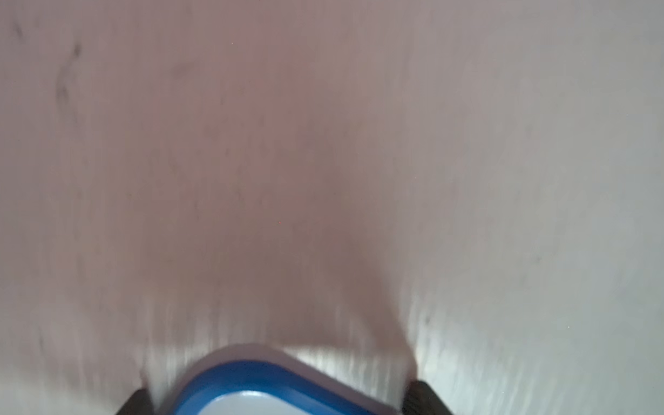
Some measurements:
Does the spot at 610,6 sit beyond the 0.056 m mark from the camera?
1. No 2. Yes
2.
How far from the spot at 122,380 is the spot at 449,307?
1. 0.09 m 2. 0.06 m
1.
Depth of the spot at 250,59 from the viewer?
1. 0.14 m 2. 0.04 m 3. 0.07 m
3.
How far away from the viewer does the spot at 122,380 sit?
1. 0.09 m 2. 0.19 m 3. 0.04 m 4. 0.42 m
1.
